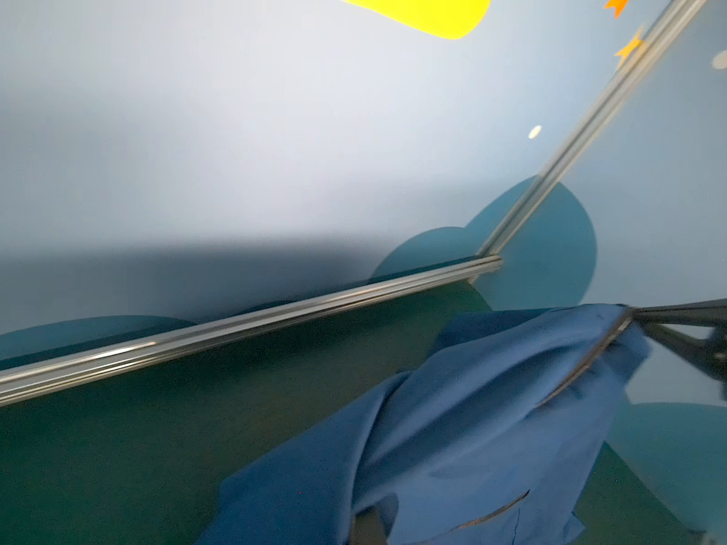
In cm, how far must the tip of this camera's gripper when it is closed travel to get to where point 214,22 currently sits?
31.6

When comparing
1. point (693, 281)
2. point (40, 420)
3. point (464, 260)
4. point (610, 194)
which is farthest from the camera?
point (464, 260)

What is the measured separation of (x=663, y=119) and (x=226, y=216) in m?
0.81

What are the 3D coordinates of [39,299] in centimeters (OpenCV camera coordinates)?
(-36.4, 2.6, 31.0)

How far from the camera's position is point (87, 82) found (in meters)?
0.23

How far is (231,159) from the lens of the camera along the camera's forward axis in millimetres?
334

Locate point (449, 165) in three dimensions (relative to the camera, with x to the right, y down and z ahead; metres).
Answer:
(0.149, -0.173, 0.575)

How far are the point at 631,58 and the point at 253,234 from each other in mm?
767

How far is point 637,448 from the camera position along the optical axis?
0.73 m

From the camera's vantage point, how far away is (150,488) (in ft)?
1.20

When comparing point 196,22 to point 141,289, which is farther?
point 141,289

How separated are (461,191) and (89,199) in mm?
603

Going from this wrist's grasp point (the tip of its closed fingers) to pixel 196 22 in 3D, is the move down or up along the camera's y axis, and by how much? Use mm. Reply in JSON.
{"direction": "up", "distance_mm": 242}

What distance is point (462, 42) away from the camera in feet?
1.35

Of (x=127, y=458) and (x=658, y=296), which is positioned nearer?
(x=127, y=458)

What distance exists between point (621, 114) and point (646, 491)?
0.77 metres

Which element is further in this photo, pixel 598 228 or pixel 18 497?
pixel 598 228

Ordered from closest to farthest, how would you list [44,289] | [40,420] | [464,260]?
[44,289]
[40,420]
[464,260]

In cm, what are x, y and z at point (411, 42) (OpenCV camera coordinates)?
(5.1, -23.7, 37.0)

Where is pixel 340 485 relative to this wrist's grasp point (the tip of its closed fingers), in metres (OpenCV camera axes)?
(0.003, -0.007, -0.012)

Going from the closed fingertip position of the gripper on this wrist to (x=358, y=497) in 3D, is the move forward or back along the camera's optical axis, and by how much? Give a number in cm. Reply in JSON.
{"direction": "back", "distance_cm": 1.7}

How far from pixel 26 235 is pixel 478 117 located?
59.9cm

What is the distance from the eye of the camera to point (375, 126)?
1.380ft

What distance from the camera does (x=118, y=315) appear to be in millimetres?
380

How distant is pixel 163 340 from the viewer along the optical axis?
42.1 centimetres

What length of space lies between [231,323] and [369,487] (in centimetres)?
45.8

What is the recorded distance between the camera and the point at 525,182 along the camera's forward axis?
793 mm
